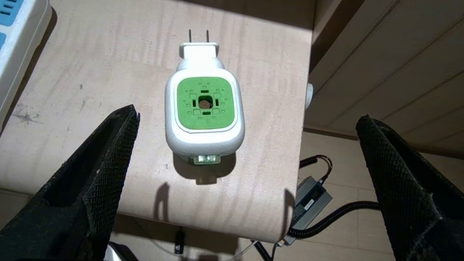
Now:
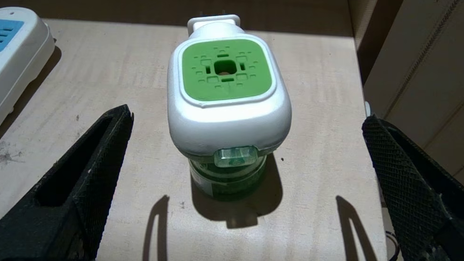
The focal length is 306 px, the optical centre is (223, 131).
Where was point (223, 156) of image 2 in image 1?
[199, 159]
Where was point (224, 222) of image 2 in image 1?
[194, 180]
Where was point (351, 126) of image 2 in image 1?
[291, 115]
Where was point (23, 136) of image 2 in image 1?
[37, 100]
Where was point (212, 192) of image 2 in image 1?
[188, 161]
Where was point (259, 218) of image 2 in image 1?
[217, 179]
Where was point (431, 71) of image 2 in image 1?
[386, 34]
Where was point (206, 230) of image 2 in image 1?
[182, 184]
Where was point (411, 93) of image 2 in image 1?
[366, 50]
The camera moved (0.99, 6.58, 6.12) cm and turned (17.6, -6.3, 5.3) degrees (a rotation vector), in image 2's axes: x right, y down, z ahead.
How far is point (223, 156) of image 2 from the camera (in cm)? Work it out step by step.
Match in image 1: (199, 159)
Lens distortion: small
Corrected for the turn = (199, 159) rotated by (-17.6, 6.3, -5.3) degrees = (240, 260)
Disparity in y = 260 − 156 = 104 px
Pixels from centre = 260 − 131 = 129 px
Depth = (focal length × move down − pixels from centre × move ahead) ÷ disparity = (306 × 6.58 − 129 × 6.12) ÷ 104 = (2013.48 − 789.48) ÷ 104 = 1224 ÷ 104 = 11.8 cm
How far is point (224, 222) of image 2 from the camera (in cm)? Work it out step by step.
Match in image 1: (194, 180)
Lens distortion: small
Corrected for the turn = (194, 180) rotated by (-17.6, 6.3, -5.3) degrees = (236, 286)
Disparity in y = 286 − 222 = 64 px
Pixels from centre = 286 − 131 = 155 px
Depth = (focal length × move down − pixels from centre × move ahead) ÷ disparity = (306 × 6.58 − 155 × 6.12) ÷ 64 = (2013.48 − 948.6) ÷ 64 = 1064.88 ÷ 64 = 16.6 cm
